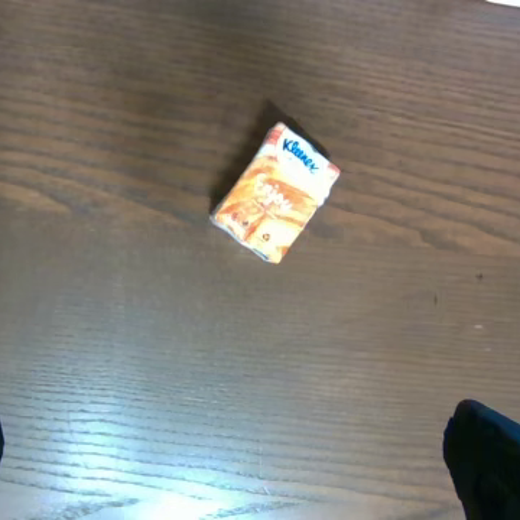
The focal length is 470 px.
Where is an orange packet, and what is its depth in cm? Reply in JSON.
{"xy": [279, 194], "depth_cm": 29.0}
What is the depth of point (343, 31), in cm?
33.0
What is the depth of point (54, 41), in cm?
30.4
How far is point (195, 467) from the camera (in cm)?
31.1
